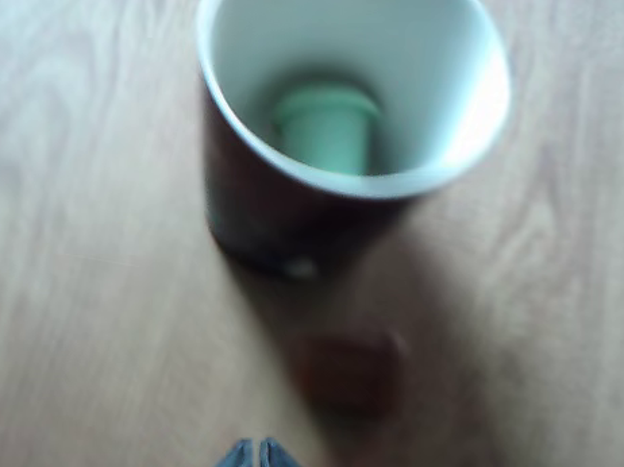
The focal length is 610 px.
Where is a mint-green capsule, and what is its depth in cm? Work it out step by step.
Pixel: (326, 126)
Endpoints: (271, 114), (370, 135)
Size in pixels = √((370 − 271)² + (135 − 114)²) = 101 px
Actual size ≈ 3.4 cm
Depth = focal length × actual size / size in pixels = 610 × 3.4 / 101 = 20.5 cm
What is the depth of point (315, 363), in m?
0.20
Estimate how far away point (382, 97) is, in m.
0.21
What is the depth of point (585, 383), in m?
0.23
